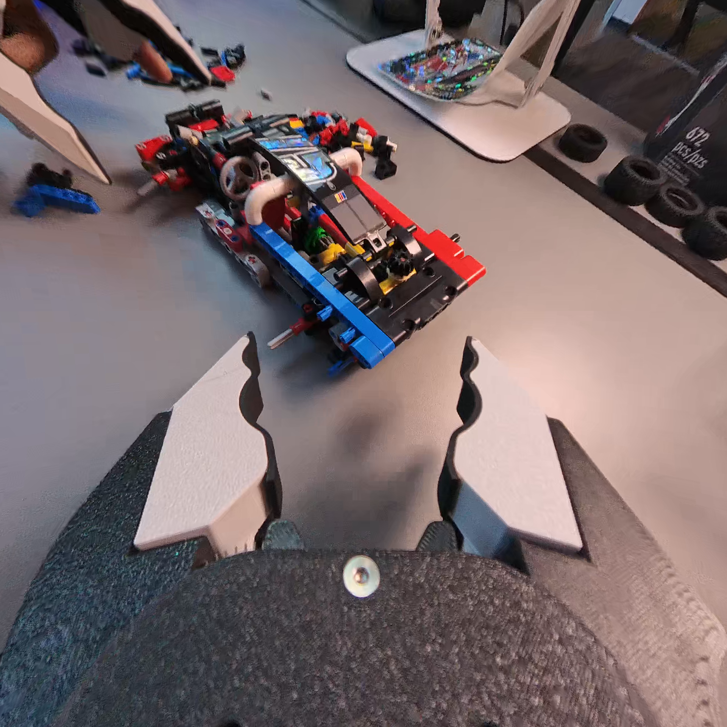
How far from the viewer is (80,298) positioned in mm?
181

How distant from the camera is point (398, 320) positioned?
0.147 m

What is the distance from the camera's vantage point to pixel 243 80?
0.298m

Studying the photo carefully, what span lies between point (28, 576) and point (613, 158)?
54.1cm

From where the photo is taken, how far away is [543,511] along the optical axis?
0.208 feet

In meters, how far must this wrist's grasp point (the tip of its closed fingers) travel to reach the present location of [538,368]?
0.126

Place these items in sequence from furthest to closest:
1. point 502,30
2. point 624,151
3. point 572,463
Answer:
point 502,30 > point 624,151 > point 572,463

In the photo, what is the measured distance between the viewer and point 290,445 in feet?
0.530

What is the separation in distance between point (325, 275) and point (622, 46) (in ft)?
12.207

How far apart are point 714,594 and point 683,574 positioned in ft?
0.055

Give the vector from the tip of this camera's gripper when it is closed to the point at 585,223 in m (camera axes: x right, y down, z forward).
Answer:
(0.196, -0.109, 0.117)

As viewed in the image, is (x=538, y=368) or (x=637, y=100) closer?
(x=538, y=368)

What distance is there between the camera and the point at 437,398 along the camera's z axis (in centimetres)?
18.3

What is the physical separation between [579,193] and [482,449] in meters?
0.330

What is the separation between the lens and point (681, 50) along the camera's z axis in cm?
232.2

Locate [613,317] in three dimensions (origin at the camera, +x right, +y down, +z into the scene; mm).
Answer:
(187, -34, 228)

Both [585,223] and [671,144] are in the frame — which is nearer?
[585,223]

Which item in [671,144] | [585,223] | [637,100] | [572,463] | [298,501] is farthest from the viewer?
[637,100]

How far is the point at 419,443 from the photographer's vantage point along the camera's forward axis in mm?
170

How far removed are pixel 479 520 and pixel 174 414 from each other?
8.4cm

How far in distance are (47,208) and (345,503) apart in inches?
10.76

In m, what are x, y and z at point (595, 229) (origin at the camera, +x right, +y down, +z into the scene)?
(0.204, -0.118, 0.269)

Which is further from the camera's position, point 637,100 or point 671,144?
point 637,100

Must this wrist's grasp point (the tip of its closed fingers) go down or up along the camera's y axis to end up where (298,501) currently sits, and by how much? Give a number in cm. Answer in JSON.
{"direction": "down", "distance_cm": 8.3}

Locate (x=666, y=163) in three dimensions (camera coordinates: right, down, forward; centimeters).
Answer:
(30.1, -19.8, 30.3)

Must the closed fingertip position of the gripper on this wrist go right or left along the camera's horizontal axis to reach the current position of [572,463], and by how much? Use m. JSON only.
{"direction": "right", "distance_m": 0.050}

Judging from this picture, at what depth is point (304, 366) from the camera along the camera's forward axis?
18.1 centimetres
